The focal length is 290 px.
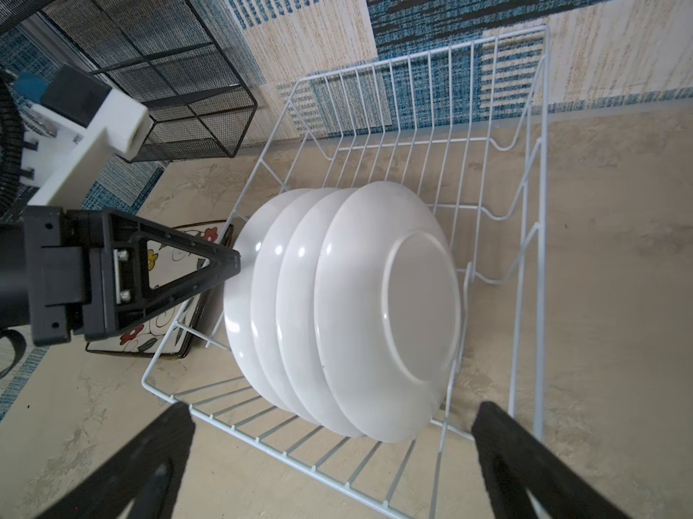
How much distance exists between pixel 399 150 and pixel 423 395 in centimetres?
36.5

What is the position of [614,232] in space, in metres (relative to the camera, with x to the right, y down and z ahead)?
(0.278, -0.026, 0.315)

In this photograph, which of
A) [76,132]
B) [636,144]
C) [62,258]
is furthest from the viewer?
[636,144]

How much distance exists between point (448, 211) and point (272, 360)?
0.29 meters

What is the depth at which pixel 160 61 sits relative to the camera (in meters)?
0.53

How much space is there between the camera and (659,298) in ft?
0.91

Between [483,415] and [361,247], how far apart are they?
0.413ft

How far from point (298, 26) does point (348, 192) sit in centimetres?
35.2

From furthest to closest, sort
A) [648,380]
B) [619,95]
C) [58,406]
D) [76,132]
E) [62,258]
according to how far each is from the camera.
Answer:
[58,406] → [619,95] → [648,380] → [76,132] → [62,258]

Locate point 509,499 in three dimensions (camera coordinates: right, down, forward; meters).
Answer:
(0.044, 0.061, 0.082)

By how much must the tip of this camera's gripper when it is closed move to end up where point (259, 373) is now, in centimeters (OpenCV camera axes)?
(-5.8, 2.8, 11.7)

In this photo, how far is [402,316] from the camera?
0.21m

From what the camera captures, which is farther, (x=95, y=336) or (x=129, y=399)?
(x=129, y=399)

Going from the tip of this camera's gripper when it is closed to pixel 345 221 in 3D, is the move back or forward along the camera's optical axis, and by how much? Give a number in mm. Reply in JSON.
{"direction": "forward", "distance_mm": 110}

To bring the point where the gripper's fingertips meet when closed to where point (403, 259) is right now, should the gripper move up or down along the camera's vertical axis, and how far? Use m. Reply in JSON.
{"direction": "up", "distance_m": 0.049}

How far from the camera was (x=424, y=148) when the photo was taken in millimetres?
461

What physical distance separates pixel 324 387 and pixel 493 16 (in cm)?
44.5

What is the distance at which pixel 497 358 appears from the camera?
29.7cm

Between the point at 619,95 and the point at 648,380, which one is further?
the point at 619,95

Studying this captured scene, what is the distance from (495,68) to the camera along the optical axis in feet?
1.34

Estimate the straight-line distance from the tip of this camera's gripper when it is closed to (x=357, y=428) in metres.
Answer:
0.13

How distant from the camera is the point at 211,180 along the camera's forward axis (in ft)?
2.07

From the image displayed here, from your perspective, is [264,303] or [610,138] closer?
[264,303]

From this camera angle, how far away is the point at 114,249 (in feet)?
0.49

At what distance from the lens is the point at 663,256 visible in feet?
0.96

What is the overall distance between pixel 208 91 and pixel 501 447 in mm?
635

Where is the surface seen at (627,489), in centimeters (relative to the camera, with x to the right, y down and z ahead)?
(21.1, 16.1, 23.0)
